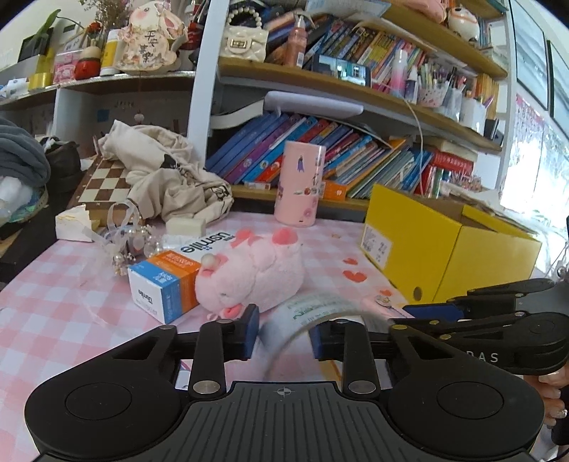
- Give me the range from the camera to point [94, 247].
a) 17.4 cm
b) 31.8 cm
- b
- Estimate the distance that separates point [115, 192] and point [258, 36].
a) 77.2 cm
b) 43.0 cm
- b
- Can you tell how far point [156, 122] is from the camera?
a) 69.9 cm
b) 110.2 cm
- a
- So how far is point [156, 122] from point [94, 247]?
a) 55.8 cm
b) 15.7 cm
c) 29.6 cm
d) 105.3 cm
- a
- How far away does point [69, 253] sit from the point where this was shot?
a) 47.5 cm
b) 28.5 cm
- b
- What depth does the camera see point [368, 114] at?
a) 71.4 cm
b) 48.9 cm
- a
